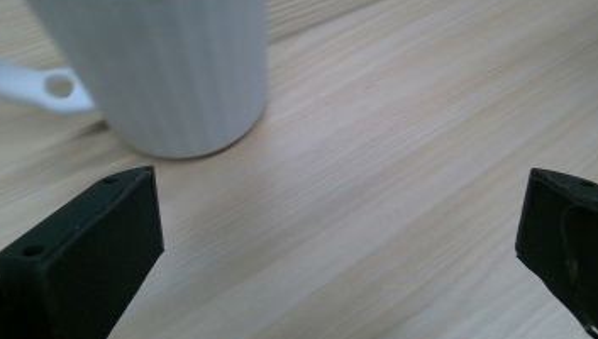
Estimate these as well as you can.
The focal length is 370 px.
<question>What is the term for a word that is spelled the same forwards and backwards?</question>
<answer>Such a word is called a palindrome.</answer>
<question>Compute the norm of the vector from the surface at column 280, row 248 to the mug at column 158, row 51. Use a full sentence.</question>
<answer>The actual distance between the surface at column 280, row 248 and the mug at column 158, row 51 is close to 3.5 inches.</answer>
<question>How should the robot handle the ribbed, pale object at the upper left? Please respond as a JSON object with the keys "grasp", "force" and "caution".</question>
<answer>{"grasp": "close the fingers on opposite sides of the body", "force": "gentle but firm", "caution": "keep it upright in case it has contents"}</answer>
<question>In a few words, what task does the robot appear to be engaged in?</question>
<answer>Possibly approaching tabletop items to grasp one.</answer>
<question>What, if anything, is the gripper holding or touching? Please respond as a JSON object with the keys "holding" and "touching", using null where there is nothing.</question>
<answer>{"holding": null, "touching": null}</answer>
